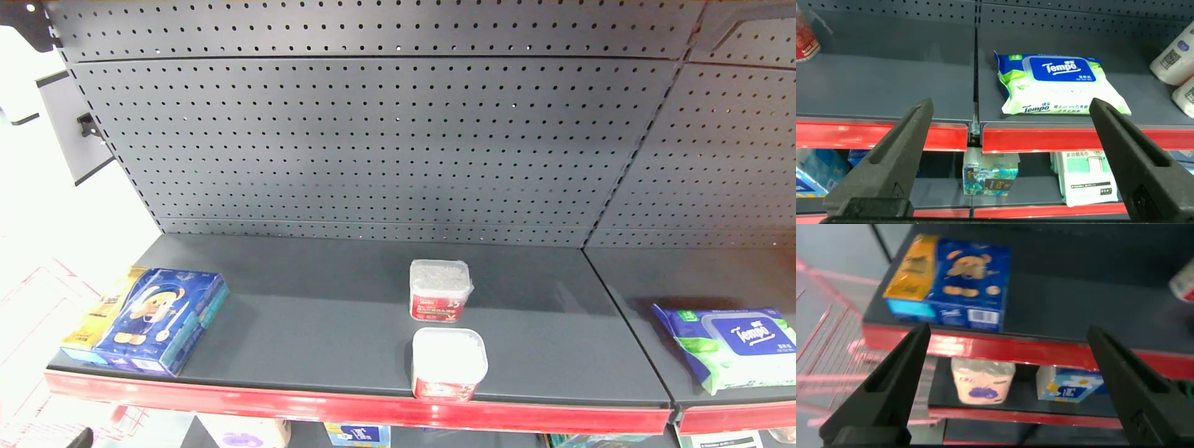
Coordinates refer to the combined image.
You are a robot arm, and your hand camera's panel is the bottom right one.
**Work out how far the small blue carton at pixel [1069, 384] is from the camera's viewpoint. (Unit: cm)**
58.1 centimeters

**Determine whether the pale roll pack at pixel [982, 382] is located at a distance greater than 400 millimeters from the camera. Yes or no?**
Yes

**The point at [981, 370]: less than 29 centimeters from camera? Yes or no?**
No

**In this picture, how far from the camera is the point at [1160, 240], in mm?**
444 millimeters

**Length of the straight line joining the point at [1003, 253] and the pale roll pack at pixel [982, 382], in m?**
0.354 meters

